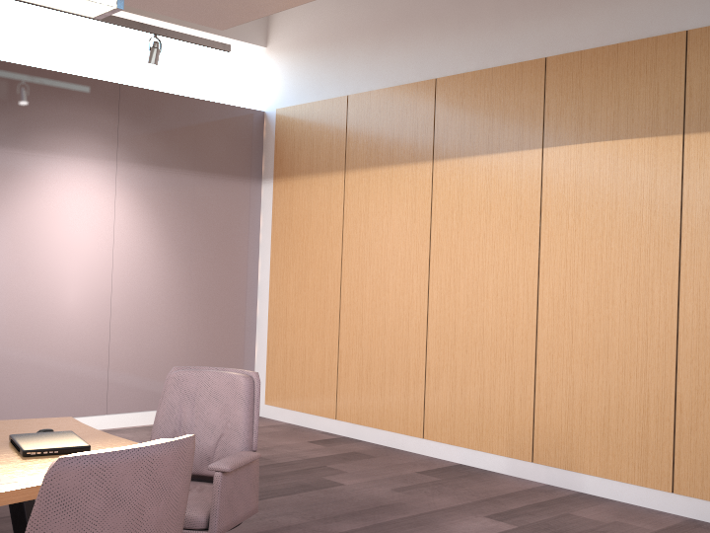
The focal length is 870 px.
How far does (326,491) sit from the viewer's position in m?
5.76

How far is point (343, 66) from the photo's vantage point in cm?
794

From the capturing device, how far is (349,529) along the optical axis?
489 centimetres

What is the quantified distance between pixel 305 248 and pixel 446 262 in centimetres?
180

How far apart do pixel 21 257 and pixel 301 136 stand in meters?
2.73

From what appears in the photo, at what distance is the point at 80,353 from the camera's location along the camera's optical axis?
7602 millimetres

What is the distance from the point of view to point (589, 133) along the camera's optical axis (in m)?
5.95

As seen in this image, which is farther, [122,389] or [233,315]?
[233,315]

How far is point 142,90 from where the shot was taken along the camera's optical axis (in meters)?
7.94

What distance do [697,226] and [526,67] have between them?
1818 mm

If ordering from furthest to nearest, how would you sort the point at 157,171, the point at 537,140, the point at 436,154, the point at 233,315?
1. the point at 233,315
2. the point at 157,171
3. the point at 436,154
4. the point at 537,140

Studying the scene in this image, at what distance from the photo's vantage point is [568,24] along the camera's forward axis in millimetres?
6116

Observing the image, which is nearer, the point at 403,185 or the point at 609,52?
the point at 609,52

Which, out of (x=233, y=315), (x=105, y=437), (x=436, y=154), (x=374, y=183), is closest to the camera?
(x=105, y=437)

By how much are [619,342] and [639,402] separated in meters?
0.40

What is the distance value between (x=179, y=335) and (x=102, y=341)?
77 cm

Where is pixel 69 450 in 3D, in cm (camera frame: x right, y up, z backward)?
(-100, -65, -312)

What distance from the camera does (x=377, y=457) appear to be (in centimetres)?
688

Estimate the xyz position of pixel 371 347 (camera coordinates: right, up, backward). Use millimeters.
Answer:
(142, -699, -7521)

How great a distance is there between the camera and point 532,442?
6.22 m

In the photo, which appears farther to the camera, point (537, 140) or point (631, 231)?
point (537, 140)

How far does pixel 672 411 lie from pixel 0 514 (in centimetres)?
404

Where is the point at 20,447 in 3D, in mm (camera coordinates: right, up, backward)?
(-1166, -631, -3106)
